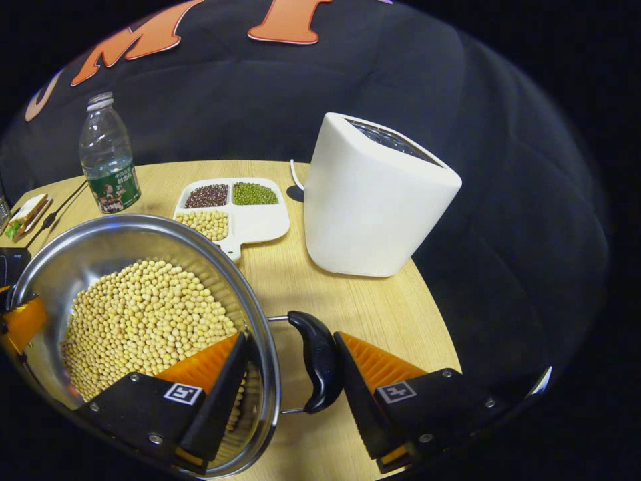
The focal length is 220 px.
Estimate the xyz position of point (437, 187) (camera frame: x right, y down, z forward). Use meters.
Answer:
(0.086, -0.045, 0.140)

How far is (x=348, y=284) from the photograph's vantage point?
204 mm

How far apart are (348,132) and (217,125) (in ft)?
1.27

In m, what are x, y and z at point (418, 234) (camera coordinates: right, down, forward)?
(0.083, -0.007, 0.174)

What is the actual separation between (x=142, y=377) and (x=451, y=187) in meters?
0.22

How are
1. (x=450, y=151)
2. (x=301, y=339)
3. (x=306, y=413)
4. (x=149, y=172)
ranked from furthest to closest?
(x=450, y=151) → (x=149, y=172) → (x=301, y=339) → (x=306, y=413)

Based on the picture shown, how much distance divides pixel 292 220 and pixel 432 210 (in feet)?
0.53

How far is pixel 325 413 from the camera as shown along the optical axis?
0.351 ft

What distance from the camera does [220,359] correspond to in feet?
0.29

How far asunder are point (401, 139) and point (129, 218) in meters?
0.30

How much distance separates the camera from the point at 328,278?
203 millimetres

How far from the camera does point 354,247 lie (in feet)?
0.60

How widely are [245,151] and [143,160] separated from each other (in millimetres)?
262

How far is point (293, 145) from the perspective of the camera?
0.46 metres

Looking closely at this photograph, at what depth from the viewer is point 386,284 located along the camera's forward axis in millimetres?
216

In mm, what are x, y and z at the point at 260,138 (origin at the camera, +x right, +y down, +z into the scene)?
(-122, -263, 433)

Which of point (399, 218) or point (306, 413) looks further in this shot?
point (399, 218)

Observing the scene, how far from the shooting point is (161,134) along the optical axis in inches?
13.65

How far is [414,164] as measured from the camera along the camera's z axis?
0.13m

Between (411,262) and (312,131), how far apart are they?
386 mm

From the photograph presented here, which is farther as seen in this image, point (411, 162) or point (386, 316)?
point (386, 316)

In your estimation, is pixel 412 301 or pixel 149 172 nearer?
pixel 412 301

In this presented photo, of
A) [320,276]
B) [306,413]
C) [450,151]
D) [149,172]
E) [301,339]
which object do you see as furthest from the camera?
[450,151]
